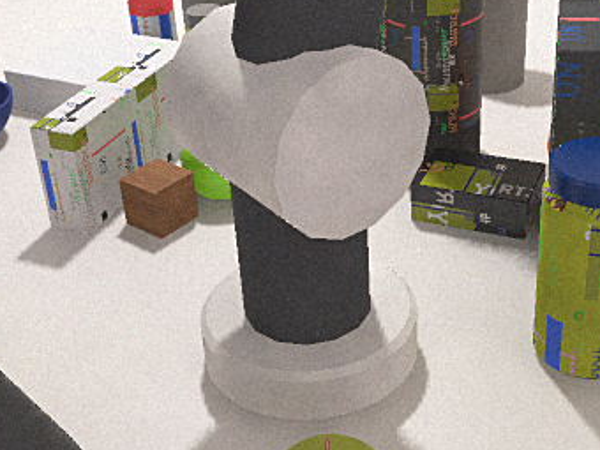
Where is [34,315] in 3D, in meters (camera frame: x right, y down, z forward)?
(-0.173, 0.059, 0.679)

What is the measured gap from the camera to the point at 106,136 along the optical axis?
0.75 metres

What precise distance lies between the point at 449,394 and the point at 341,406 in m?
0.06

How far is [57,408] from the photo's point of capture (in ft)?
1.97

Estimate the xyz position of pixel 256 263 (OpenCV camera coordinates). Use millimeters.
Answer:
(-23, 21, 563)

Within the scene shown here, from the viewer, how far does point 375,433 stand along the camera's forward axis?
0.57 meters

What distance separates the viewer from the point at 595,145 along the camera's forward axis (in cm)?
55.6

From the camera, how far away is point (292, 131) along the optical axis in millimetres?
478

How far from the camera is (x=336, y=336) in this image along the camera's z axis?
0.58 meters

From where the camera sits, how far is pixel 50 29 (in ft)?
3.67

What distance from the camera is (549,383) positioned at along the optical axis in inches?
23.24
